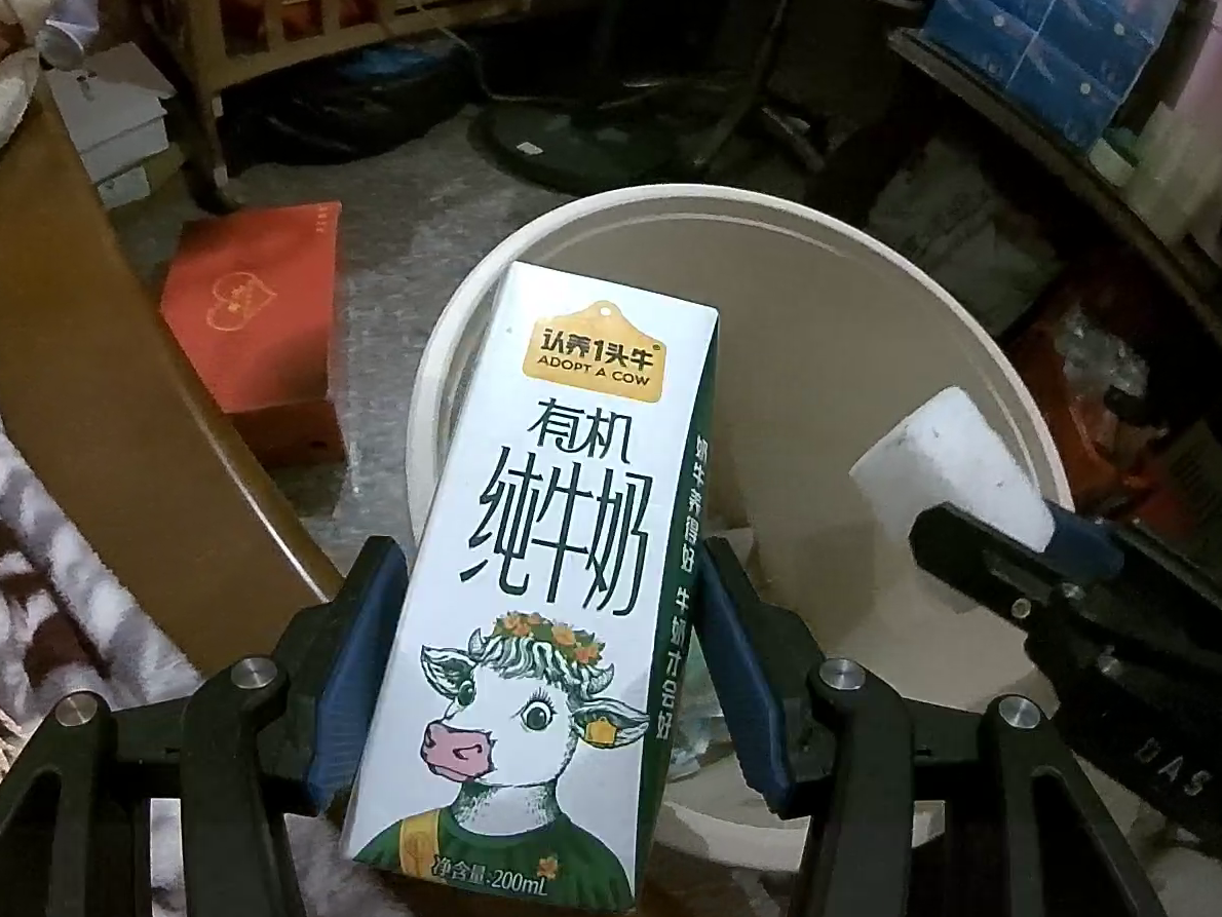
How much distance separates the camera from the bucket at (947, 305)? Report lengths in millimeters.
about 252 mm
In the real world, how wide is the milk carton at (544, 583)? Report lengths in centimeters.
about 4.6 cm
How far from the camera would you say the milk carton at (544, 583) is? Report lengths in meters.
about 0.098 m
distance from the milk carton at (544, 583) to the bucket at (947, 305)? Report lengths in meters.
about 0.253 m
